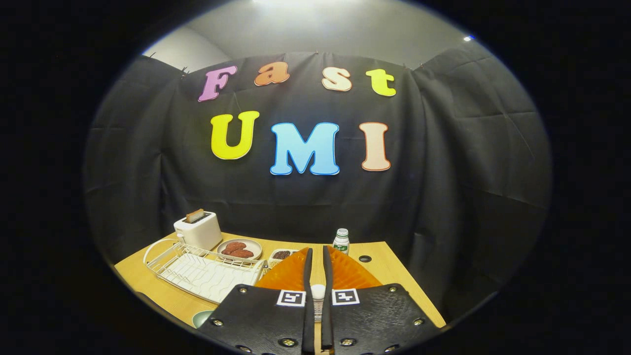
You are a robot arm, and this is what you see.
point <279, 67> depth value:
71.3 centimeters
farther one between point <403, 185> and the white dish rack at <207, 276>:
point <403, 185>
point <437, 119> depth (from camera):
65.4 centimeters
point <414, 249> distance from viewpoint:
76.0 centimeters
distance from camera to point <339, 105>:
76.2 centimeters
point <416, 239> distance from lens:
76.5 centimeters
point <203, 194> distance from lens:
76.5 centimeters
